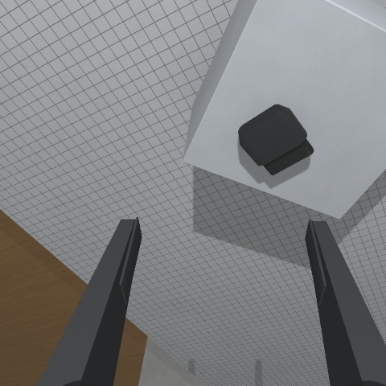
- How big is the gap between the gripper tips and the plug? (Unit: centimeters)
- 10.9cm, roughly.
